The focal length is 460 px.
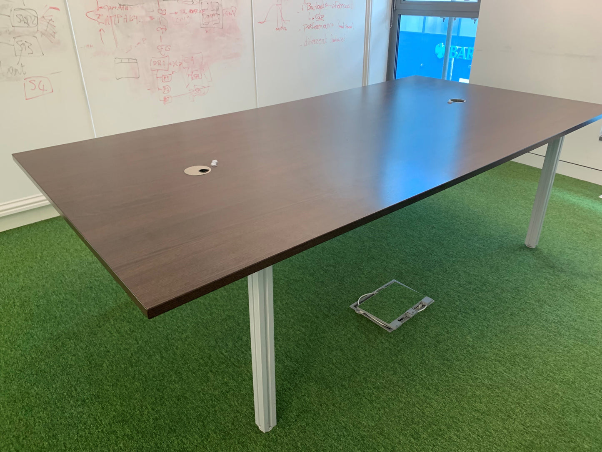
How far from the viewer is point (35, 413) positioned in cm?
167

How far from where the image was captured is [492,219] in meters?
3.03

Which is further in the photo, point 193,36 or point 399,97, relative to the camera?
point 193,36

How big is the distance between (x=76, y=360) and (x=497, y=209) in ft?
8.89

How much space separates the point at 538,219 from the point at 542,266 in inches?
10.5

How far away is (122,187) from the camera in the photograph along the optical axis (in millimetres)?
1506

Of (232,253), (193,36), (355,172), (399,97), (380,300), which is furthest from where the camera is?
(193,36)

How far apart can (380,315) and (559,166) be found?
2.51 m

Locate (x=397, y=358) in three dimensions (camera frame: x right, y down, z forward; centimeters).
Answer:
(40, 55, 191)

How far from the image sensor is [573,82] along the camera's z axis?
3.46m

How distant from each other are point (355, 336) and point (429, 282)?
1.94ft

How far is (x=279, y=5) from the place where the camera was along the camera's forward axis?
3732mm

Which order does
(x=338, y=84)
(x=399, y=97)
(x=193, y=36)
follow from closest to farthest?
(x=399, y=97)
(x=193, y=36)
(x=338, y=84)

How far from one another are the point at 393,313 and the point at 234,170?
104 centimetres

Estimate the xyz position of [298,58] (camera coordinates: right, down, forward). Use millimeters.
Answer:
(-18, -1468, 4008)

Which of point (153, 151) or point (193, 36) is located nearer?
point (153, 151)

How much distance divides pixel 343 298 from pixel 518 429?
94 cm

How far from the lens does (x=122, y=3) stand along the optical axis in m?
2.94

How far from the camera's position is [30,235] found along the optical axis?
2.89 meters

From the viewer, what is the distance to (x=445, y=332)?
6.72 ft

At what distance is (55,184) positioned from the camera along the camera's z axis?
5.08 ft

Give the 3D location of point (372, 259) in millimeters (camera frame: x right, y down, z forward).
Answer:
(404, 190, 2588)
